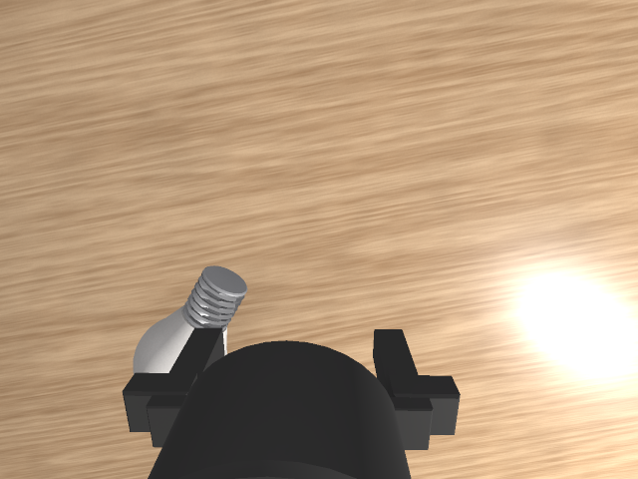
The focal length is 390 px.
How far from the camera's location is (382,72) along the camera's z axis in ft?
0.646

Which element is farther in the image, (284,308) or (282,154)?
(284,308)

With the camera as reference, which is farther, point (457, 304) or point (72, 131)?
point (457, 304)

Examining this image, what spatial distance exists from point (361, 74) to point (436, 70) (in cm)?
3.7

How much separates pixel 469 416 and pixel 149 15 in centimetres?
29.9

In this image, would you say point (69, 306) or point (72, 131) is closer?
point (72, 131)

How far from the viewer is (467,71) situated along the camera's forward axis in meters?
0.197

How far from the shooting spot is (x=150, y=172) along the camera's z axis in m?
0.213

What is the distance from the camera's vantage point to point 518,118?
0.204 m

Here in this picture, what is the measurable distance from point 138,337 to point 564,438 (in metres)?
0.290

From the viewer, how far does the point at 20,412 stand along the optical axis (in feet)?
0.860

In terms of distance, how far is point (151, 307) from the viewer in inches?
9.37

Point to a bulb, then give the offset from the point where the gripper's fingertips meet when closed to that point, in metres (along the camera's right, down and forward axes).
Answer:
(198, 311), offset (-0.052, -0.008, 0.023)

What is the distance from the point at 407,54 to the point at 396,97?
20 millimetres

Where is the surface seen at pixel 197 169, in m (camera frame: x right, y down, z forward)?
(-0.065, -0.038, 0.212)

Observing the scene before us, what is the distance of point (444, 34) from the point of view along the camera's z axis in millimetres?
192

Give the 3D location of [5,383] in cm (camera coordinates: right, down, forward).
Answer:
(-20.3, 9.3, 25.5)

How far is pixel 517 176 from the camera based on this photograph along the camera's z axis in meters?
0.213
